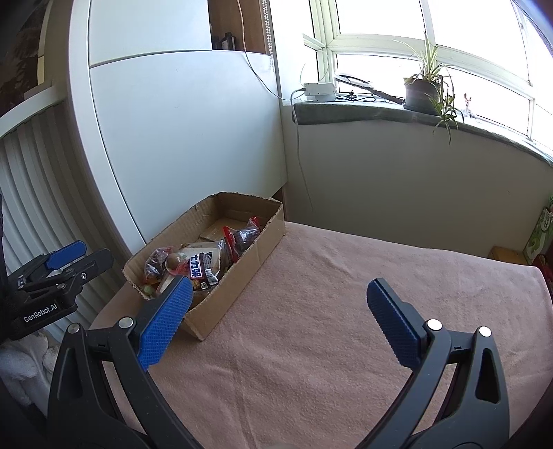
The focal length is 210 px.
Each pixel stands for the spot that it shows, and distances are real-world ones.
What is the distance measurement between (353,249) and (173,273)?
288 millimetres

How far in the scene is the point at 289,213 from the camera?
92.9cm

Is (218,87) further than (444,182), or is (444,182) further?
(444,182)

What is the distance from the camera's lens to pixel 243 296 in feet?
0.953

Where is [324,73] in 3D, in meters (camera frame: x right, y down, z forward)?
(0.306, -0.971, 1.095)

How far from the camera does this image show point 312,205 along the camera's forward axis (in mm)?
850

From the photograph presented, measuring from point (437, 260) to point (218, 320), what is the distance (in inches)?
13.87

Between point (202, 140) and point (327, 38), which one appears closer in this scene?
point (202, 140)

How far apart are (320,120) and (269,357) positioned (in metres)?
0.692

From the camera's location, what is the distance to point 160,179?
1.212ft

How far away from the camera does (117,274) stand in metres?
0.411

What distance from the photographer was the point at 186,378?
7.30 inches

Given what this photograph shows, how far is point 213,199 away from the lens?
0.431 m

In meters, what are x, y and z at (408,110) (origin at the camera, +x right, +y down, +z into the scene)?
(0.418, -0.359, 0.508)

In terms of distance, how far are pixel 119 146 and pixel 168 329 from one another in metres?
0.341

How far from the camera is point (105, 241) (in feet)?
1.232

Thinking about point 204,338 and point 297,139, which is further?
point 297,139

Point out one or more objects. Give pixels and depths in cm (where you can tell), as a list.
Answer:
- grey window sill (363,112)
- pink towelling cloth (329,311): 25.6 cm
- potted green spider plant (424,89): 44.1 cm
- green printed carton (539,234)
- tall white cabinet panel (180,138): 38.7 cm
